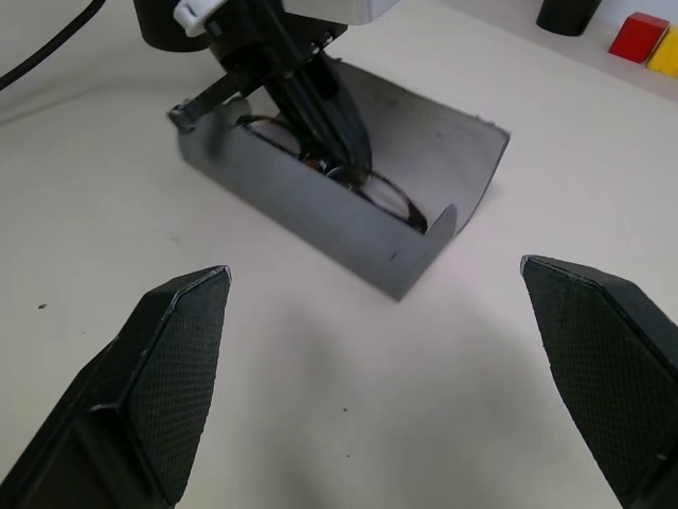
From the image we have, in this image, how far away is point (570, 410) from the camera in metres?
0.082

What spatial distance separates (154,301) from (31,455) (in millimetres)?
28

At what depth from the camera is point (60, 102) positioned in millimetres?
276

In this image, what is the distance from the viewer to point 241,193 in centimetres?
23.4

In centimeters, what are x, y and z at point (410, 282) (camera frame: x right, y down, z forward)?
(3.5, 1.3, 19.8)

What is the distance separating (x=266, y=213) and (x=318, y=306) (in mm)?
67

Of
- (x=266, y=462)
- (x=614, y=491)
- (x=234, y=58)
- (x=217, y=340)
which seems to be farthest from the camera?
(x=234, y=58)

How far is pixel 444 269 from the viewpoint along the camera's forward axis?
21.6 centimetres

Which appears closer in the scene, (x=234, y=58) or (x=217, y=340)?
(x=217, y=340)

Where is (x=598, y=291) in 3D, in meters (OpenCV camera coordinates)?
(0.046, 0.006, 0.073)

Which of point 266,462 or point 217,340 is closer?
point 217,340

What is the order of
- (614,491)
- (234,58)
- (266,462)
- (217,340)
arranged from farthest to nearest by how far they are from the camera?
(234,58) → (266,462) → (217,340) → (614,491)

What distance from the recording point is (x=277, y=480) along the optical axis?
13.7 centimetres

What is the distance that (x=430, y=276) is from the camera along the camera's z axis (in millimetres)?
212

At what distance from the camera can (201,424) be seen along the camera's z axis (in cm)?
8.1

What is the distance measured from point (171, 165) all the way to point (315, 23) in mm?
120

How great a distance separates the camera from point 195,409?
3.07 inches

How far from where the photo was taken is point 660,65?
485 mm

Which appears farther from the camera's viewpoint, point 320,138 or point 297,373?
point 320,138

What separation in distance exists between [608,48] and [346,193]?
52.0cm

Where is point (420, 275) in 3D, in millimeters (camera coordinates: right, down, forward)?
(41, 10, 207)
